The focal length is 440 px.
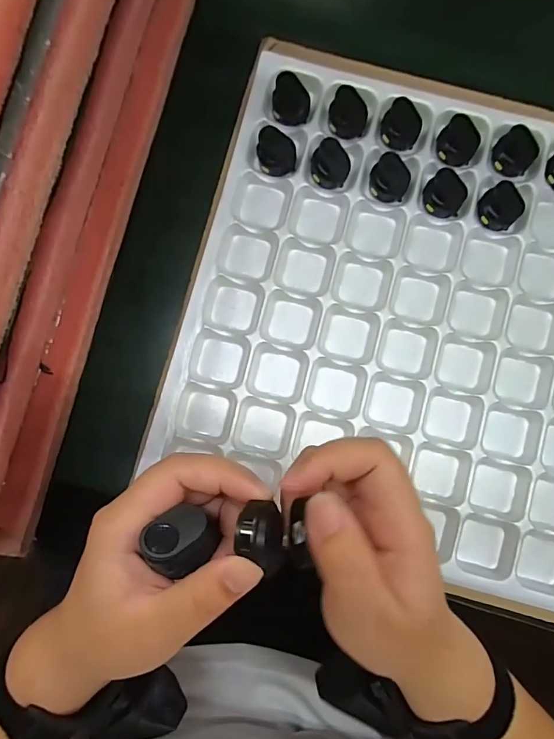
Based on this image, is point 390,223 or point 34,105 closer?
point 34,105

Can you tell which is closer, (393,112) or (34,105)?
(34,105)

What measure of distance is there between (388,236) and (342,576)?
0.28 metres

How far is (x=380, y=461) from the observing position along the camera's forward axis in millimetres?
173

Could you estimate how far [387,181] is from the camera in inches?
13.97

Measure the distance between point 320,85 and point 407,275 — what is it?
16.3 centimetres

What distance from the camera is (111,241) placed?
0.34 metres

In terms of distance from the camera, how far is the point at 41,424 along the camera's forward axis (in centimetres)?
30.7

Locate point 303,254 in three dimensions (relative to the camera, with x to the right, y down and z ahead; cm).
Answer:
(2.1, -8.8, 36.1)

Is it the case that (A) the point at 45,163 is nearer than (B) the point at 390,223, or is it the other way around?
(A) the point at 45,163

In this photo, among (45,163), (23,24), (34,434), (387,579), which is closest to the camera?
(387,579)

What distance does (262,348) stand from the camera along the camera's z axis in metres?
0.34

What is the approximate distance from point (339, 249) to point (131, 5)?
0.630 ft

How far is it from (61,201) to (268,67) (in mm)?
209

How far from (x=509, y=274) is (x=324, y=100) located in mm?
198

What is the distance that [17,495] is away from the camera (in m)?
0.30

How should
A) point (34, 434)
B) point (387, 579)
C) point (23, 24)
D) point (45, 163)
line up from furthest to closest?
point (34, 434), point (45, 163), point (23, 24), point (387, 579)

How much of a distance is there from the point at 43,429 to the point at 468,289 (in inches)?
13.15

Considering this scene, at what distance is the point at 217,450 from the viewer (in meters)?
0.32

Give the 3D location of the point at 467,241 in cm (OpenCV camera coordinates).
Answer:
(14.7, -9.6, 35.5)

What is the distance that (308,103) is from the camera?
0.37m

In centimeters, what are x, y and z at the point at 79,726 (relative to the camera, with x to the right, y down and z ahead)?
(-10.9, 19.8, 22.2)

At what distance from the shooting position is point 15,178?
0.22 m
